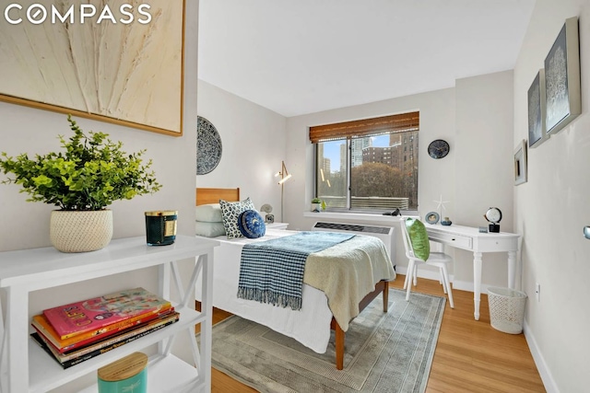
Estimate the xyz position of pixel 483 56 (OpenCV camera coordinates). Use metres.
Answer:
(1.92, -1.43, 2.79)

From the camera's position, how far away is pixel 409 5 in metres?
2.03

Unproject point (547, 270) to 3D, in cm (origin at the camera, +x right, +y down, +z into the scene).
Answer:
(160, 47, 174)

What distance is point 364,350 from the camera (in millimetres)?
2023

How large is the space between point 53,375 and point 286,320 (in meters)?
1.45

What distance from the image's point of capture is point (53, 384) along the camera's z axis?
70cm

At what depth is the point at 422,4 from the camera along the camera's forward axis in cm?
202

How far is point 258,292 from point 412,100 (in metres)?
3.36

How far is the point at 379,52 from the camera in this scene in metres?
2.71

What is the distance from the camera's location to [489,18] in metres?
2.20

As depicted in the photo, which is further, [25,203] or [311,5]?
[311,5]

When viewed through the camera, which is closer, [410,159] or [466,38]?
[466,38]

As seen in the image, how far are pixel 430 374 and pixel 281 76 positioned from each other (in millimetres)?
3197

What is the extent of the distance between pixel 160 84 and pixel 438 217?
10.8 ft

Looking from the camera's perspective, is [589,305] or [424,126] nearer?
[589,305]

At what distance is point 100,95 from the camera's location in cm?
106

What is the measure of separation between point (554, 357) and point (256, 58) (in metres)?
3.29

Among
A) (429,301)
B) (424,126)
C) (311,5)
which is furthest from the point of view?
(424,126)

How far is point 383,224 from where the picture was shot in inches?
163

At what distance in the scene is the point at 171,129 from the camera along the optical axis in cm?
130

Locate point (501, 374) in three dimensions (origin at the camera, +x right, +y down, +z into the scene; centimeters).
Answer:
(134, 115, 178)

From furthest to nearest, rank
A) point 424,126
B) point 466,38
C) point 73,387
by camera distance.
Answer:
point 424,126, point 466,38, point 73,387

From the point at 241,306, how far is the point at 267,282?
15.8 inches
